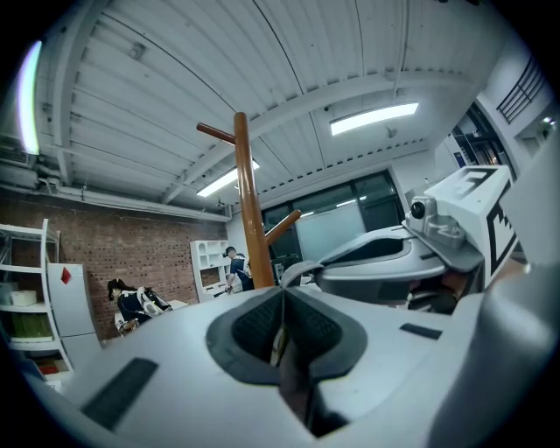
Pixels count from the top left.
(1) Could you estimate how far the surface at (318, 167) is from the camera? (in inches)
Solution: 102.3 in
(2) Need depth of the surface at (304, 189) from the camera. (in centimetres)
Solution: 292.5 cm
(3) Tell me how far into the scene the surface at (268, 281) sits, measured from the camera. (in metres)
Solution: 0.182 m
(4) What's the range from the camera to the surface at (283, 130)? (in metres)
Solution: 1.507 m
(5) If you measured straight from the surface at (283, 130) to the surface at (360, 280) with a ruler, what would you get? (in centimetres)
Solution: 189.6 cm
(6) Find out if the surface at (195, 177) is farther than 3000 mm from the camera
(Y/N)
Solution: N
